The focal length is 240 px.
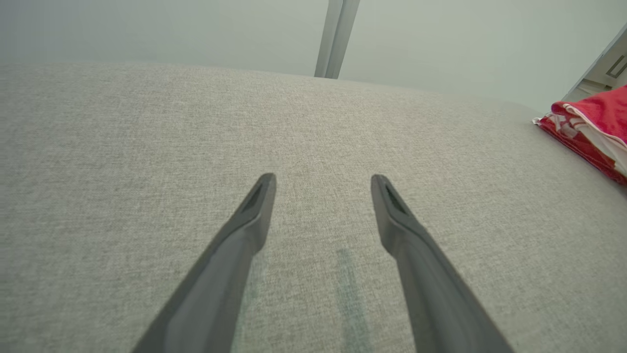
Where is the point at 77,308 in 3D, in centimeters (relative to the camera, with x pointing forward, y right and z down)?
(8.9, -9.5, 5.7)

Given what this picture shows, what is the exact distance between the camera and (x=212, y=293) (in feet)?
0.20

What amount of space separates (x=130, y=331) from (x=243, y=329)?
4.4 cm

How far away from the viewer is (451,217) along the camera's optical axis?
0.17 m

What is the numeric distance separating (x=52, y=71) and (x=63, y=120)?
10.3 cm

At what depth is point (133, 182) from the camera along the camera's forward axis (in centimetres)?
13.5

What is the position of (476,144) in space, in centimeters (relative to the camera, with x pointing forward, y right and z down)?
(26.0, 17.9, -2.6)

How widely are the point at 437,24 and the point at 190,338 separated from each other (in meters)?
0.79

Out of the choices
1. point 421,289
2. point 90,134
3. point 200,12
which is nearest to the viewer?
point 421,289

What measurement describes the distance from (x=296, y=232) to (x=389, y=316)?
0.06m

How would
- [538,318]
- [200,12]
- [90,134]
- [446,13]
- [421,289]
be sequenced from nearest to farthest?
[421,289], [538,318], [90,134], [200,12], [446,13]

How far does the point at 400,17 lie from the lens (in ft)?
1.94

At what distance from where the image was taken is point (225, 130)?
0.19 metres

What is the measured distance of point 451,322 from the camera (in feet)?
0.18

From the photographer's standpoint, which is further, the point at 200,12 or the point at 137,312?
the point at 200,12

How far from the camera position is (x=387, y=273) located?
128 millimetres

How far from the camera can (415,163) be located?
0.20 meters

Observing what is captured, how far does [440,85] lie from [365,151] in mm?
711

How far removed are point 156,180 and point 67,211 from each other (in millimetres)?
43

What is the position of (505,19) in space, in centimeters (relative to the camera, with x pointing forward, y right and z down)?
(65.4, 54.6, -42.2)

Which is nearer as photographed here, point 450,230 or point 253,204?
point 253,204

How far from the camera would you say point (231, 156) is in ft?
0.55

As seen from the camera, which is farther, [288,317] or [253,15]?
[253,15]
